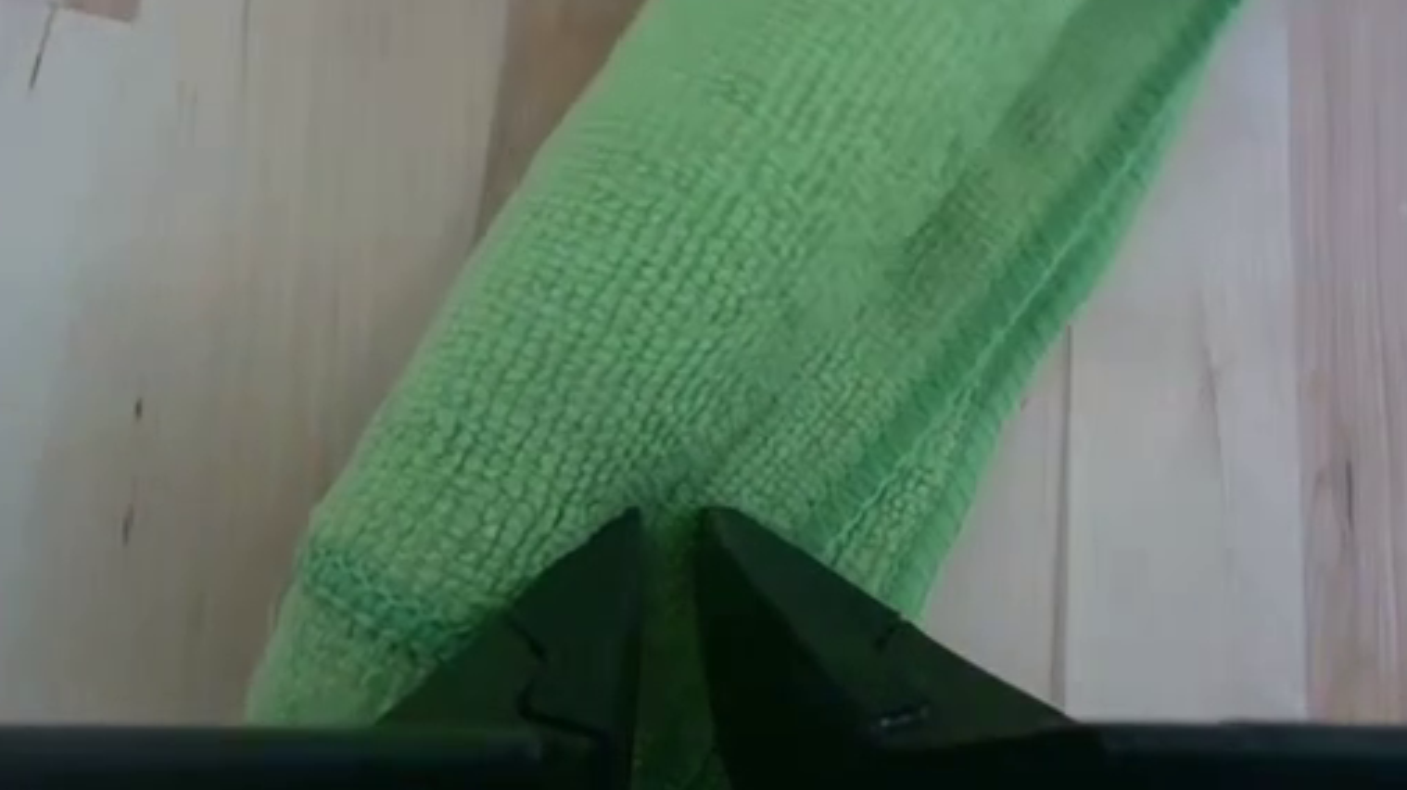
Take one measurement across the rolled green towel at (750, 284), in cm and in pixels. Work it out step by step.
Actual span ≈ 6.5 cm
Edges: (532, 169), (1001, 418)
Span in pixels = sqrt((1001 - 532)^2 + (418 - 169)^2) = 531 px
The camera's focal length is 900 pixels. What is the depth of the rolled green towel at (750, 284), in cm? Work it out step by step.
Depth = focal length * actual span / span in pixels = 900 * 6.5 / 531 = 11.0 cm
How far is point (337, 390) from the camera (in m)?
0.10
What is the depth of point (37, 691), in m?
0.09
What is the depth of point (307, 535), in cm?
9.1
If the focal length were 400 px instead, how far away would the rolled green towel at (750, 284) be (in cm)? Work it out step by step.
Depth = focal length * actual span / span in pixels = 400 * 6.5 / 531 = 4.9 cm
